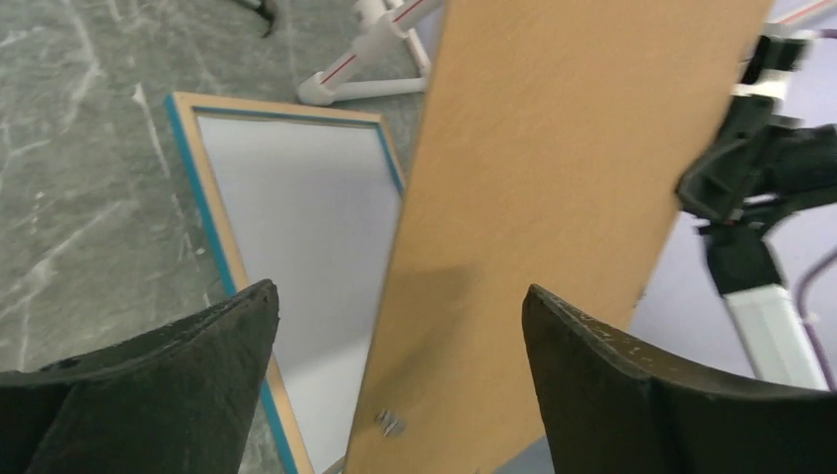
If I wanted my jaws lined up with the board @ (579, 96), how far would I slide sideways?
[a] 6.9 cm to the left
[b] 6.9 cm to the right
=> [b]
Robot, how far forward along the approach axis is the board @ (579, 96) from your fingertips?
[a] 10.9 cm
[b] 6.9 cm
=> [b]
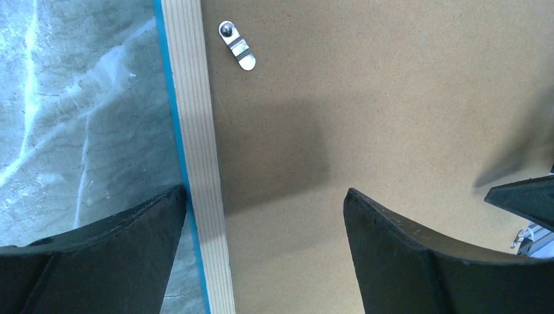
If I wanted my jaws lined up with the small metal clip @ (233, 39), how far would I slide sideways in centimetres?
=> 1.4 cm to the left.
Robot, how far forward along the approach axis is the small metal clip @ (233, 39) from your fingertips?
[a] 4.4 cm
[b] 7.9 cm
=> [a]
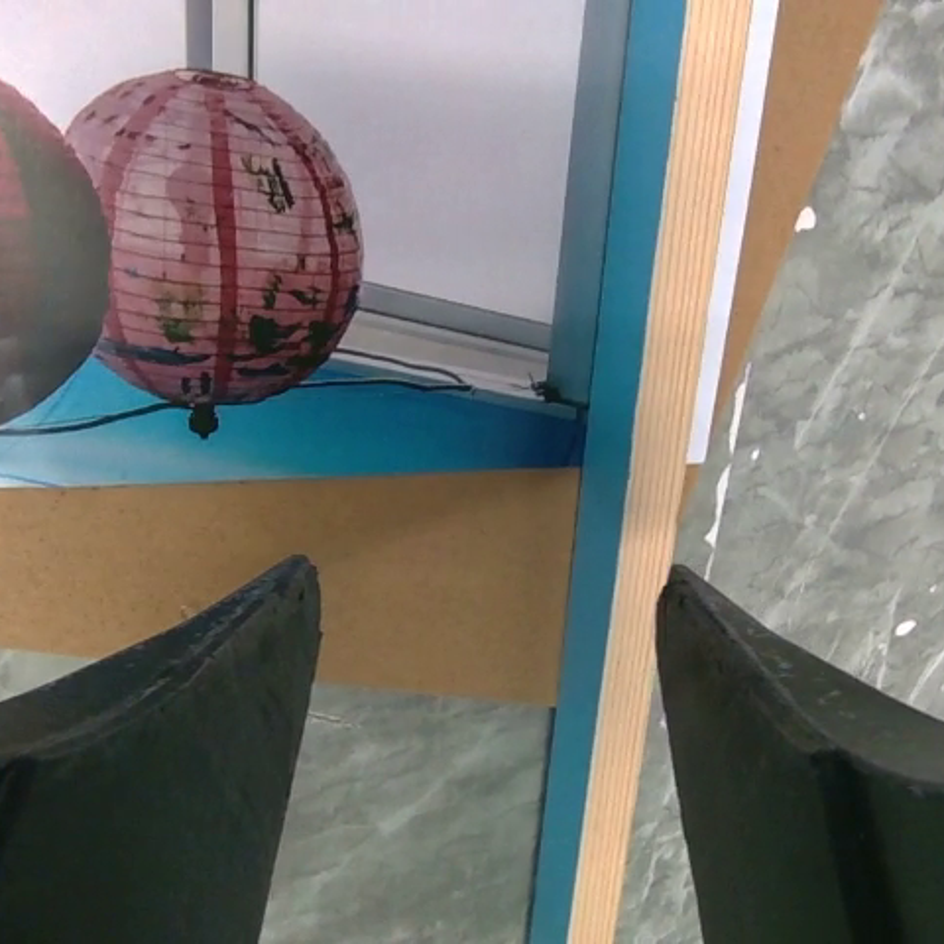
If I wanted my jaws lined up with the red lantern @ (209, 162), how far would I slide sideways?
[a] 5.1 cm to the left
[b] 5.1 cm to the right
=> [a]
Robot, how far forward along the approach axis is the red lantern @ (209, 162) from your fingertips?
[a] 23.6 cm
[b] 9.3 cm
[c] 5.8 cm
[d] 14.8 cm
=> [c]
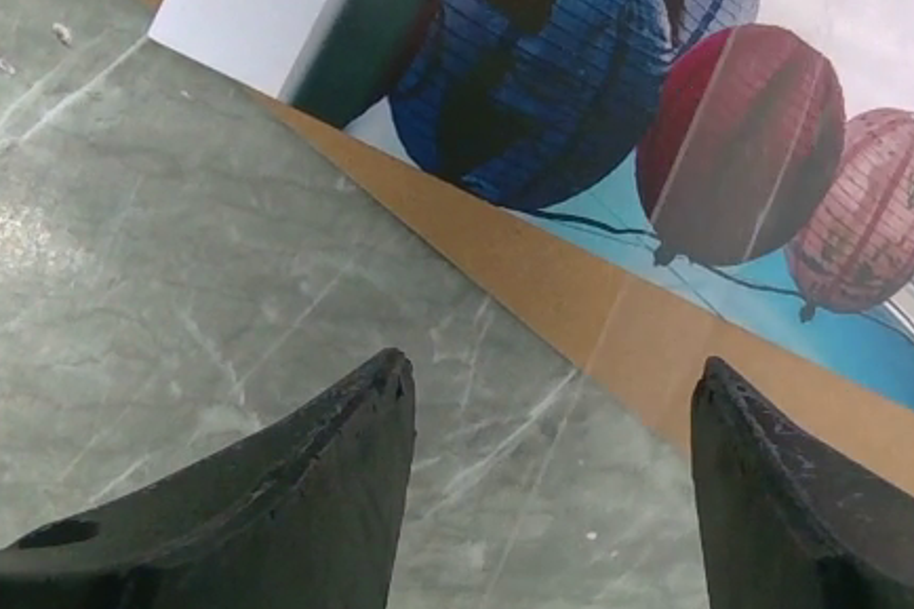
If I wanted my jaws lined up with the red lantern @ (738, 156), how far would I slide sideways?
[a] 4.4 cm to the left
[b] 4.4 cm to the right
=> [b]
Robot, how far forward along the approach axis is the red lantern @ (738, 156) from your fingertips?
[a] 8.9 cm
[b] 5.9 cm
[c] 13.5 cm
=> [a]
